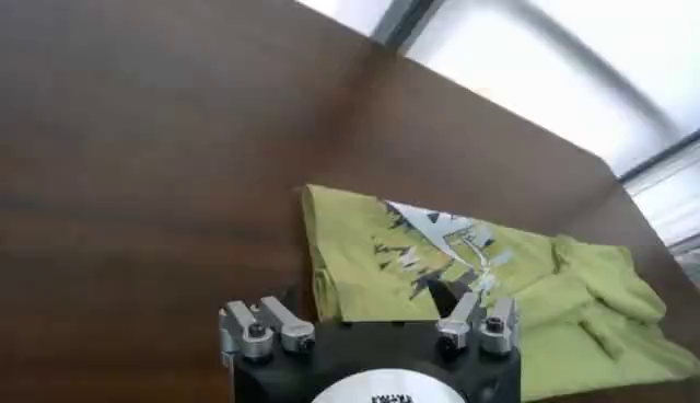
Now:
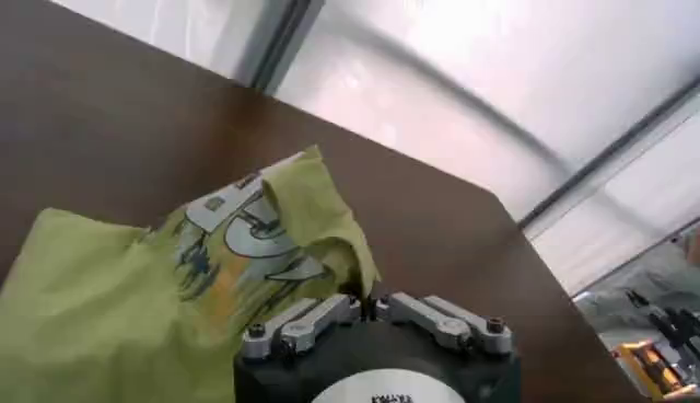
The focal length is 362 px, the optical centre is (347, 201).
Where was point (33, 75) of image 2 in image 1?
[286, 60]
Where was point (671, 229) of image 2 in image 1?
out of view
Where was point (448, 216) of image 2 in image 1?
[585, 182]
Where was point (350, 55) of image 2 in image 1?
[489, 10]
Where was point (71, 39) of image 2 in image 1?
[291, 18]
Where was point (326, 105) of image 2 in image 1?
[452, 61]
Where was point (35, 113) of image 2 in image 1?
[304, 98]
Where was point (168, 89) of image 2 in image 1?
[366, 63]
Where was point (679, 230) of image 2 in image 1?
out of view
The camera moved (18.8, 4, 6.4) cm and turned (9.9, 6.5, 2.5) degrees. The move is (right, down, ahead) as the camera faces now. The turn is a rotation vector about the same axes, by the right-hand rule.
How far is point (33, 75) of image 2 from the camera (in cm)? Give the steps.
Same point in image 1: (286, 60)
Lens distortion: small
With the camera's turn undone = (286, 60) rotated by (-9.9, -6.5, -2.5) degrees = (242, 129)
Disparity in x = 242 - 33 = 209 px
Pixels from centre = 242 - 347 = -105 px
Depth = (focal length × move right - pixels from centre × move ahead) / disparity = (362 × 18.8 - (-105) × 6.4) / 209 = (6805.6 - (-672)) / 209 = 7477.6 / 209 = 35.8 cm
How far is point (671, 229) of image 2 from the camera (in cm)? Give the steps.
Same point in image 1: out of view, so can't triangulate
Estimated depth ≈ 164.3 cm
